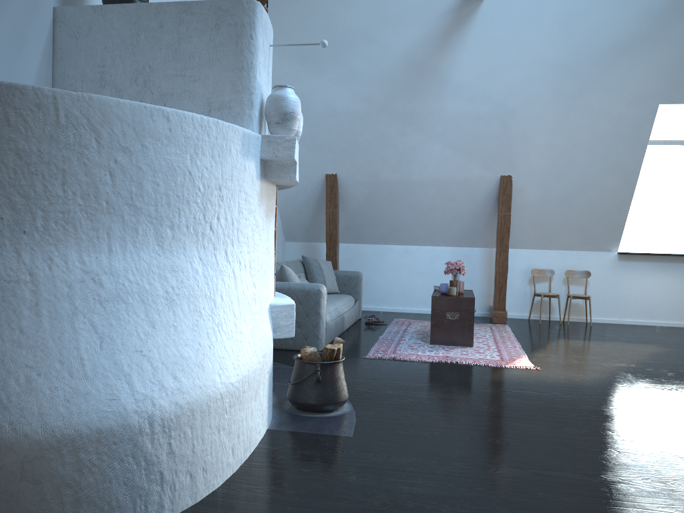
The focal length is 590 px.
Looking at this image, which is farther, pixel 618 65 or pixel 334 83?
pixel 334 83

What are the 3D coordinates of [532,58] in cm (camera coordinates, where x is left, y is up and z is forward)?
(-202, 211, 631)

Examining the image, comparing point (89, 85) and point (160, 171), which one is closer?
point (160, 171)

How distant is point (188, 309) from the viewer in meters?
2.51

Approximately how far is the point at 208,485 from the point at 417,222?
604cm

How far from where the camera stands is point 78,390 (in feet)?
6.59

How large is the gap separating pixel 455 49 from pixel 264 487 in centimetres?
527

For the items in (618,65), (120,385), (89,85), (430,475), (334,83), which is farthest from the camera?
(334,83)

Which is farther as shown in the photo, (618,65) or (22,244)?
(618,65)

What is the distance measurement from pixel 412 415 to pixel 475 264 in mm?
4941

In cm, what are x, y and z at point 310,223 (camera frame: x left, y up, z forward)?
(45, 47, 839)

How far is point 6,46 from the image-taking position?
300 cm

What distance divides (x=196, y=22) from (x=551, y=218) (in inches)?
225

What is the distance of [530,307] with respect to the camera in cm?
808

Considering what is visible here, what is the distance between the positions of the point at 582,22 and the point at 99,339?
18.7 feet

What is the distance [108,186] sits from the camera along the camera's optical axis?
7.80 ft

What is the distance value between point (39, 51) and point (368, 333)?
4261mm

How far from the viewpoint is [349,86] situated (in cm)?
687

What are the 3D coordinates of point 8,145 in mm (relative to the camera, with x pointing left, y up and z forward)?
(1229, 410, 2181)

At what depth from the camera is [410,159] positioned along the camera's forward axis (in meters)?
7.41

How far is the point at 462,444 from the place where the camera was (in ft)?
10.1

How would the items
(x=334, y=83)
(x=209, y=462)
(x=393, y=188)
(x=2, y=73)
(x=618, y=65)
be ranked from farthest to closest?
1. (x=393, y=188)
2. (x=334, y=83)
3. (x=618, y=65)
4. (x=2, y=73)
5. (x=209, y=462)

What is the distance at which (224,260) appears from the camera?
2.83 meters
